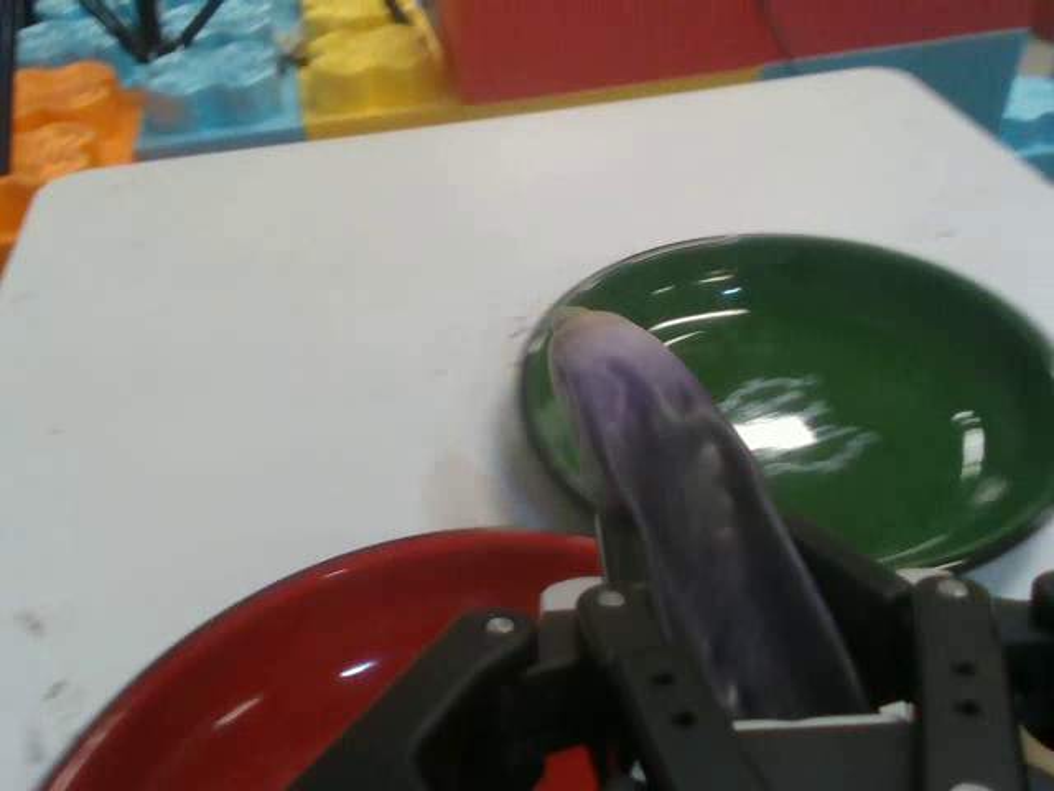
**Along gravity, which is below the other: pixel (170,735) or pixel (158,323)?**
pixel (158,323)

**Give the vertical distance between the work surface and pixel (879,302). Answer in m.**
0.017 metres

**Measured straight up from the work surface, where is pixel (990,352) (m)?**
0.021 metres

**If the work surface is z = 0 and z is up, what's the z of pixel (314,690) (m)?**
0.020 metres

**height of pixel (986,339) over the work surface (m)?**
0.023 metres

